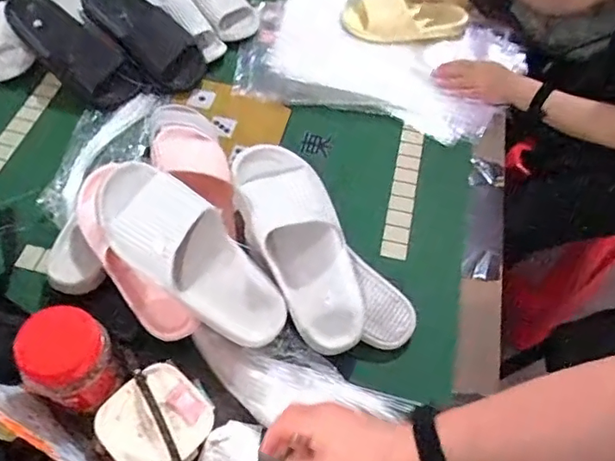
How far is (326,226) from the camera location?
0.671 metres

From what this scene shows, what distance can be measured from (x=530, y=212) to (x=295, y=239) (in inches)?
33.88

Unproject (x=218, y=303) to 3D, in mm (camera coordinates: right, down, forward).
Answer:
(-109, 90, 661)

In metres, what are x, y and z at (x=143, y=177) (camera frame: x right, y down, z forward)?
(-0.201, -0.064, 0.662)

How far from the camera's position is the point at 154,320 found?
0.693 meters

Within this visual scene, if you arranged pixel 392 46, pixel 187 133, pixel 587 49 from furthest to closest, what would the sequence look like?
pixel 587 49 → pixel 392 46 → pixel 187 133

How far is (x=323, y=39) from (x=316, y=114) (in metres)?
0.172

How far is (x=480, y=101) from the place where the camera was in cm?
99.7

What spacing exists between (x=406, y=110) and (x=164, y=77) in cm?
43.9

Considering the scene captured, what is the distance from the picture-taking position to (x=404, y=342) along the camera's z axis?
2.362 ft

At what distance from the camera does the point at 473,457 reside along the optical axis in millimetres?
434

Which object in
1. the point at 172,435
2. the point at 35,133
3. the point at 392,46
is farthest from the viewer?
the point at 392,46

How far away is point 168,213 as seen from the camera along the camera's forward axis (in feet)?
2.125

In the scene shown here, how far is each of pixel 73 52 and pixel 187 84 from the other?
0.664 ft

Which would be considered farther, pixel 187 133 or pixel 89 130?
pixel 89 130

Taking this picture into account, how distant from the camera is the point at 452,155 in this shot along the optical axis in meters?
0.952

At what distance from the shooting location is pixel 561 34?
3.993 ft

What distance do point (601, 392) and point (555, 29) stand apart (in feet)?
3.368

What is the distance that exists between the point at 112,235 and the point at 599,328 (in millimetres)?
981

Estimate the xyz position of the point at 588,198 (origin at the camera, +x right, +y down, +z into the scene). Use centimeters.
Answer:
(64.3, -7.2, 124.8)

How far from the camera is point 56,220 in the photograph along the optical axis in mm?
802

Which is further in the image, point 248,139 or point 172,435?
point 248,139

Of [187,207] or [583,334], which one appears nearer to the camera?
[187,207]
